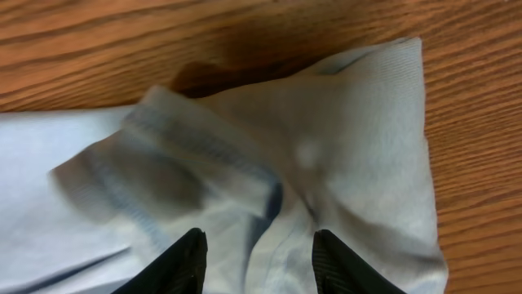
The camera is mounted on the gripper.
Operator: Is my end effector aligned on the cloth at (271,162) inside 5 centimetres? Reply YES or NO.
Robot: YES.
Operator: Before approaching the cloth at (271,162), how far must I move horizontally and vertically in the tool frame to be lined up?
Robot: 0.5 centimetres right, 2.4 centimetres up.
